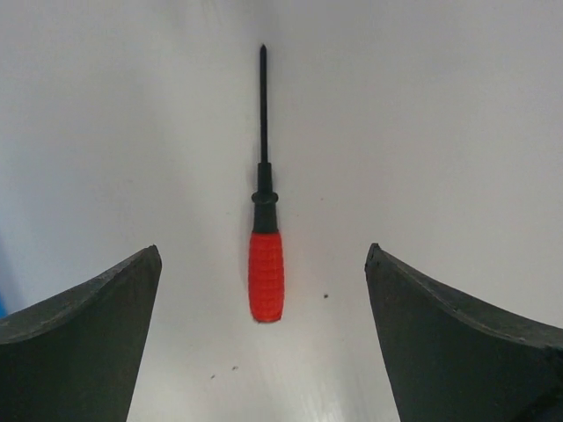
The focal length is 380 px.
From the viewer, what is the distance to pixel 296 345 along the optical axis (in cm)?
25.8

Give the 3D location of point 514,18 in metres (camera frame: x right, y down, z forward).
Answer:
(0.127, -0.106, 0.211)

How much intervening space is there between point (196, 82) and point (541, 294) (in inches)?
9.84

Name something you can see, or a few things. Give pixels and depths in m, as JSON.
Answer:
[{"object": "table", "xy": [461, 132], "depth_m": 0.225}, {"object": "screwdriver", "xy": [266, 264], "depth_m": 0.230}]

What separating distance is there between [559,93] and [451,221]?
9.1 cm

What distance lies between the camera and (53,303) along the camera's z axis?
8.9cm

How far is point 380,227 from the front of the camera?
239mm

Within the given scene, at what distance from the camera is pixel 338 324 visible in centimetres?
25.3

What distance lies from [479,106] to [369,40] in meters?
0.074

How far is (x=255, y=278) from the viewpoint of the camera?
0.759ft

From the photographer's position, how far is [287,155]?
0.234 meters

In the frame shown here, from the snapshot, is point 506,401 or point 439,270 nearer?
point 506,401

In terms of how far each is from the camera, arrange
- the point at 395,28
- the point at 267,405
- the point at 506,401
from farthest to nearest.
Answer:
1. the point at 267,405
2. the point at 395,28
3. the point at 506,401

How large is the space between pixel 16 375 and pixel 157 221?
19.3 cm

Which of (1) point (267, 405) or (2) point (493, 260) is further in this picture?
(1) point (267, 405)

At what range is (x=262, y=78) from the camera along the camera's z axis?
8.85 inches

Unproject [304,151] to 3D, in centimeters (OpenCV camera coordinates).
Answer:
(1.4, -3.6, 23.3)

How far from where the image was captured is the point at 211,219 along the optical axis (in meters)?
0.246
